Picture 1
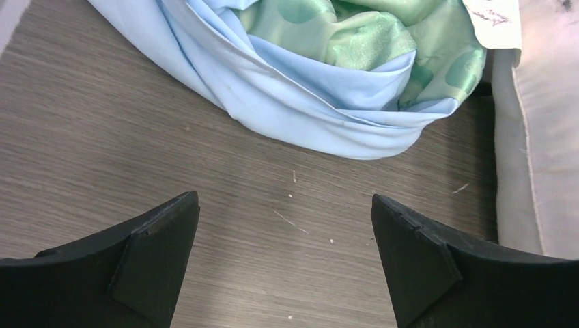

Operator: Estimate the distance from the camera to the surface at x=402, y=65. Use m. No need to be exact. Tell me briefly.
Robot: That's 0.22 meters.
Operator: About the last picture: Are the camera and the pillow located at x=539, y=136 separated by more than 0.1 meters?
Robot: Yes.
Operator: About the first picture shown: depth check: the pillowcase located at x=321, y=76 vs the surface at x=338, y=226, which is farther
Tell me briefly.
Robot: The surface at x=338, y=226 is the more distant one.
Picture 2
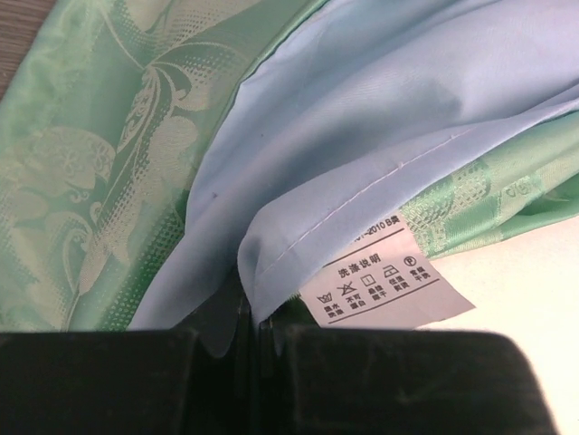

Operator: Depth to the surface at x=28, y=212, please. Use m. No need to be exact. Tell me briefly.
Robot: 0.22 meters from the camera.
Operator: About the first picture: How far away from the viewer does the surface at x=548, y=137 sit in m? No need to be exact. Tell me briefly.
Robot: About 0.23 meters from the camera.
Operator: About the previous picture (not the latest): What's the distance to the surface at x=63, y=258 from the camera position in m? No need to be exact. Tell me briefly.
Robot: Approximately 0.07 meters.
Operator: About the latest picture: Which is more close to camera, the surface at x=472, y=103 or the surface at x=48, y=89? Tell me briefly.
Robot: The surface at x=472, y=103 is closer.
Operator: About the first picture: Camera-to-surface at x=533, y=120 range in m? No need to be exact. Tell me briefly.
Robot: Close to 0.24 meters.
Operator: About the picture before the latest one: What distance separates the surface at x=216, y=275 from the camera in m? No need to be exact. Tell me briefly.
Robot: It's roughly 0.23 meters from the lens.
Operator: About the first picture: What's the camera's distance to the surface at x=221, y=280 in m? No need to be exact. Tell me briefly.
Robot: The depth is 0.24 meters.
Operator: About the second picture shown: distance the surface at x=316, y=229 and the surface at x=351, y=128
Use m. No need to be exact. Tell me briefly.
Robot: Around 0.06 meters.
